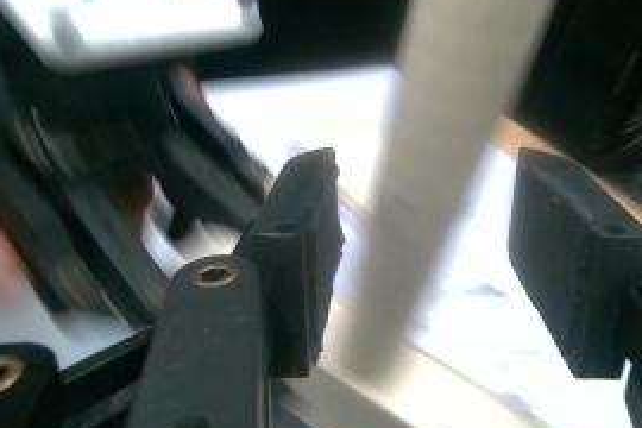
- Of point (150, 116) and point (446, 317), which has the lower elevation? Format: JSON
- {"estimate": "point (446, 317)"}
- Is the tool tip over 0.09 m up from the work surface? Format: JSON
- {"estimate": true}
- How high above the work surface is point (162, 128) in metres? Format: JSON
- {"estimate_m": 0.167}
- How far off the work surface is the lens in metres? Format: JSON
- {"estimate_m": 0.275}
